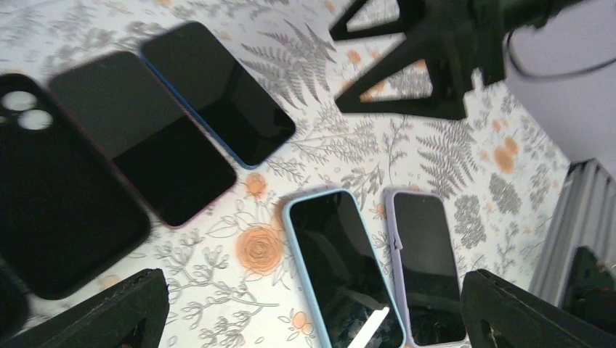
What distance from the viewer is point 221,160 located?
0.264 m

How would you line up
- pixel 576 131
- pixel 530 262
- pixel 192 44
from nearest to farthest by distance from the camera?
pixel 192 44 → pixel 530 262 → pixel 576 131

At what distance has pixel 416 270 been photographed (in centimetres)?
30.6

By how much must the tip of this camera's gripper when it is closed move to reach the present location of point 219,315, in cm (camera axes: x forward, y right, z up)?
(13.5, -6.8, -7.1)

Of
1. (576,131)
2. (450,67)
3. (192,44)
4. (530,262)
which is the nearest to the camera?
(450,67)

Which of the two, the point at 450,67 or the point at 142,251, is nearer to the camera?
the point at 450,67

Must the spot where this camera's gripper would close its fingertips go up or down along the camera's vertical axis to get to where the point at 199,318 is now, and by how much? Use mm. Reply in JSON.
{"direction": "down", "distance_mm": 70}

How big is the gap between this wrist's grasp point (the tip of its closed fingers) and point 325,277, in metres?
0.178

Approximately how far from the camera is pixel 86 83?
0.782 ft

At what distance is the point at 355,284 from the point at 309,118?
169mm

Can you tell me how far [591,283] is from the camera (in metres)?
0.423

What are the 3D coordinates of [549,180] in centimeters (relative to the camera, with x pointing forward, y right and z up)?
(48.7, 37.6, -1.2)

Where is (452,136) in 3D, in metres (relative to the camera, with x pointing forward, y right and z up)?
(0.422, 0.192, 0.049)

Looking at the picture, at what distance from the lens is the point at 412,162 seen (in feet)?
1.224

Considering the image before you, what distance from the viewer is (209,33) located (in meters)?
0.302

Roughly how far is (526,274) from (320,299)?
29.3cm

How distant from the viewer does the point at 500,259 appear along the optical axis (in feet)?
1.243

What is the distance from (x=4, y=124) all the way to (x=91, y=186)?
2.77 inches

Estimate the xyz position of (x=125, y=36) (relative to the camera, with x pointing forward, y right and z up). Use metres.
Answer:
(0.275, -0.163, 0.121)

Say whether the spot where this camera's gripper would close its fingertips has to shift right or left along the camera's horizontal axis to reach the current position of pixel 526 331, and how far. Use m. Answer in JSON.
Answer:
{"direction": "right", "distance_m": 0.045}

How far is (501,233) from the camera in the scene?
1.299ft

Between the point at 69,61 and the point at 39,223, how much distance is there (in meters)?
0.132

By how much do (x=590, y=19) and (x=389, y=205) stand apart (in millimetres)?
453

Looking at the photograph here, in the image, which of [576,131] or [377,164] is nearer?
[377,164]

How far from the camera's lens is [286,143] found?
307 millimetres

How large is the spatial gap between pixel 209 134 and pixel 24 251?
0.147 meters

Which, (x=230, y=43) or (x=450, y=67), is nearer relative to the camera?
(x=450, y=67)
